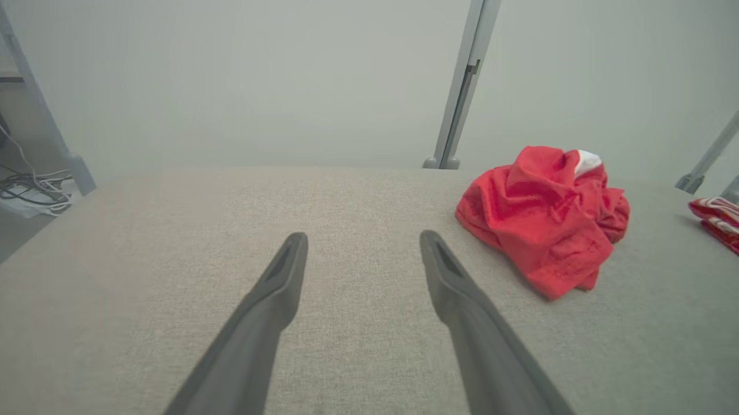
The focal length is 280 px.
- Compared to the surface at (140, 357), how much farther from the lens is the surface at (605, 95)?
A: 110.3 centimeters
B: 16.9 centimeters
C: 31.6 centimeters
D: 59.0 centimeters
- D
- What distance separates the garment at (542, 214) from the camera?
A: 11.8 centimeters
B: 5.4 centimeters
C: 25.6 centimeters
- C
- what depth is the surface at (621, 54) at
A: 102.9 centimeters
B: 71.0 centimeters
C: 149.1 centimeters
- B
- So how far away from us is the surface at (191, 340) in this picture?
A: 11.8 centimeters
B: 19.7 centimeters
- B
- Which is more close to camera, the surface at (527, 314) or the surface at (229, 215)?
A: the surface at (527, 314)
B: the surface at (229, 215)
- A
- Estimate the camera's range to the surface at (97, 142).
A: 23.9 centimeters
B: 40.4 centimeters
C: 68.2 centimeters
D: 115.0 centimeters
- C
